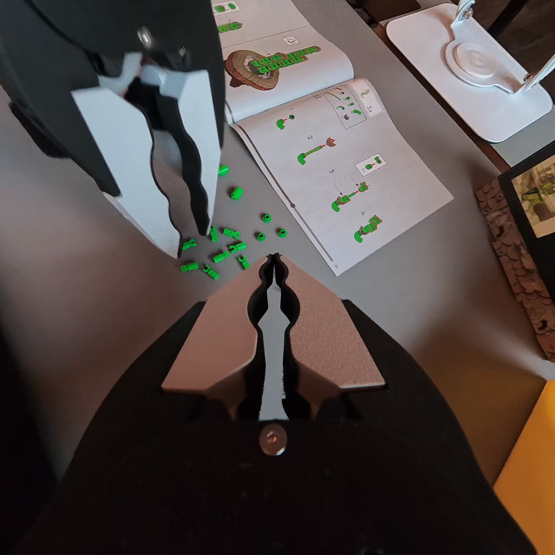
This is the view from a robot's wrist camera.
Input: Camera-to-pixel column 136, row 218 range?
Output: Approximately 13 cm.
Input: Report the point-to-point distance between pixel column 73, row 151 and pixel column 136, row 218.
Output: Approximately 4 cm.
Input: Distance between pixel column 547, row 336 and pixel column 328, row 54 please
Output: Approximately 38 cm.
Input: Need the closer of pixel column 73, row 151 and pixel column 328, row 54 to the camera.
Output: Pixel column 73, row 151.
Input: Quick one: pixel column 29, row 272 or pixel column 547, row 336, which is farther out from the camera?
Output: Pixel column 547, row 336.
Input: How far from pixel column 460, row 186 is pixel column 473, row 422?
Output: Approximately 24 cm.
